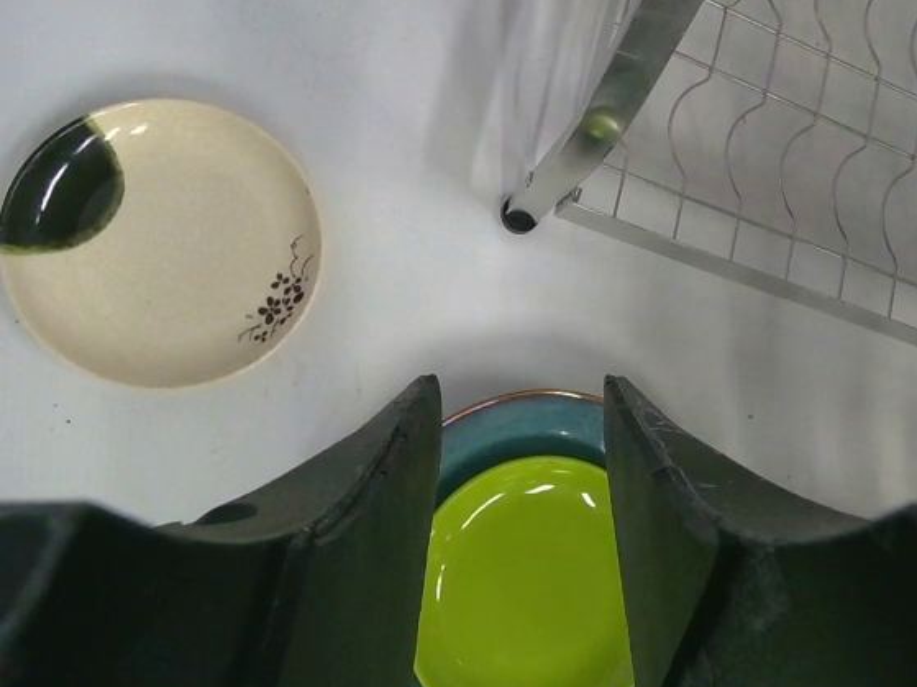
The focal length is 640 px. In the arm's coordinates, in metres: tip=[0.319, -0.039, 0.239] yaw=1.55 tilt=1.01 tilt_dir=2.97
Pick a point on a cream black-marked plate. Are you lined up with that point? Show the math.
Cream black-marked plate: at (166, 272)
Spot straight below the gripper: (430, 388)
Gap right in the picture ≈ -0.141 m
Gap up in the picture ≈ 0.061 m
Picture right, in the arm's axes = (cos(yaw), sin(yaw)) = (cos(1.55), sin(1.55)) = (0.021, 1.000)
Picture up, in the arm's axes = (-sin(yaw), cos(yaw)) = (-1.000, 0.021)
Move = gap right × picture right + gap up × picture up = -0.141 × (0.021, 1.000) + 0.061 × (-1.000, 0.021) = (-0.064, -0.140) m
New position = tip + move = (0.319, -0.039) + (-0.064, -0.140) = (0.255, -0.179) m
Length of the move = √((-0.064)² + (-0.140)²) = 0.154 m
Lined up (within 0.02 m)? 0.154 ≥ 0.02, so no
